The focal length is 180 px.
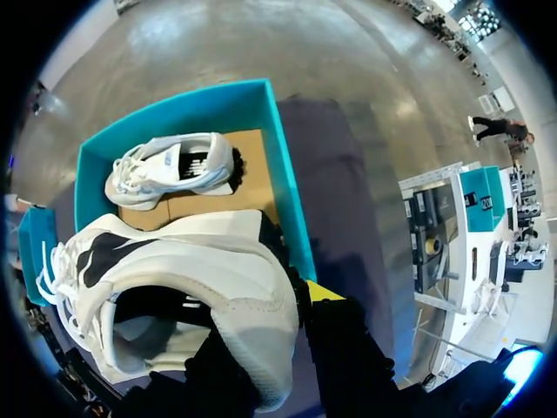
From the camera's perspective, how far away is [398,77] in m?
1.57

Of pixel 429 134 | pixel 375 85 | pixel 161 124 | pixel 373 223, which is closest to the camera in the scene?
pixel 161 124

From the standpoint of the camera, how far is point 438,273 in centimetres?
93.4

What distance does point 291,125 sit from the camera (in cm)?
36.7

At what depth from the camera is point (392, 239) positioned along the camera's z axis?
395 mm

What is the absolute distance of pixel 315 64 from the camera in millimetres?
1286

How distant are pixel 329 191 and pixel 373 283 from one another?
24.0 centimetres

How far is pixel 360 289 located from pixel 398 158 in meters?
1.48

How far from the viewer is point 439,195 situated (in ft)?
2.66

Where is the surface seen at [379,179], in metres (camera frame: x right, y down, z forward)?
(0.213, -0.082, 0.400)

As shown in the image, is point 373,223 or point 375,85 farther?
point 375,85

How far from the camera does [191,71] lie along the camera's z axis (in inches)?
40.53

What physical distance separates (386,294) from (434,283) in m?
0.99

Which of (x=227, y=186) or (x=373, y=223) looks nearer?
(x=227, y=186)

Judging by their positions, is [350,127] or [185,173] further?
[350,127]

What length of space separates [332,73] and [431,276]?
186.9 cm

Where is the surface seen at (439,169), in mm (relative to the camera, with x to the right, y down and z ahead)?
(741, -221, 666)

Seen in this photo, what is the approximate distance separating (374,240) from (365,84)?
180.4 centimetres

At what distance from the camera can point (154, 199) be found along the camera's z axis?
0.880ft

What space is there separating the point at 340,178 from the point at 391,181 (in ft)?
0.49

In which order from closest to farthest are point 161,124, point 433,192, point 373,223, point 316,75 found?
point 161,124, point 373,223, point 433,192, point 316,75

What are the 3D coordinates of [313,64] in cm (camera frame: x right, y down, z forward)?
(21.6, -138.7, 128.2)

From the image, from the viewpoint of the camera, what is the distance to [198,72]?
3.429 ft
